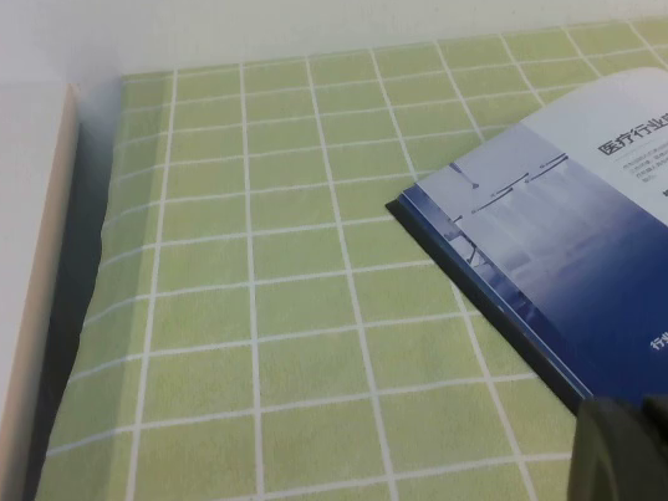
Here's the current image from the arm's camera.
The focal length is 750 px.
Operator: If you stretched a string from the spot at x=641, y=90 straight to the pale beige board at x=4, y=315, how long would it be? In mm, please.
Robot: 407 millimetres
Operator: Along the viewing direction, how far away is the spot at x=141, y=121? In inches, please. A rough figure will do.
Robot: 20 inches
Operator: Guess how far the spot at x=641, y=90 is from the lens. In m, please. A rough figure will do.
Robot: 0.50 metres
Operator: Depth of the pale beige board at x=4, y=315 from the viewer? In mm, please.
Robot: 367 millimetres
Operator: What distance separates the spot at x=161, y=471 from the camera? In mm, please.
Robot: 286 millimetres
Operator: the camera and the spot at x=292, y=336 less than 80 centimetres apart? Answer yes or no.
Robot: yes
